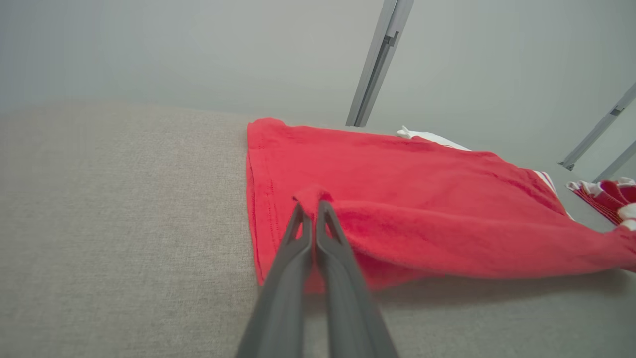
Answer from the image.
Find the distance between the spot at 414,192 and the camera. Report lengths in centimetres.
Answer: ~26.7 cm
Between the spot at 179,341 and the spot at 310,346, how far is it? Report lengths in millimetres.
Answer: ~69 mm
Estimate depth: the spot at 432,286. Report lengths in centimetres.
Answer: ~18.6 cm
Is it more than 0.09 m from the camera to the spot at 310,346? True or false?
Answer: true
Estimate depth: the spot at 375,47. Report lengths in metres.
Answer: ~0.589 m
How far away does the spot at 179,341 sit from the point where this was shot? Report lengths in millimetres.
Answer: ~124 mm
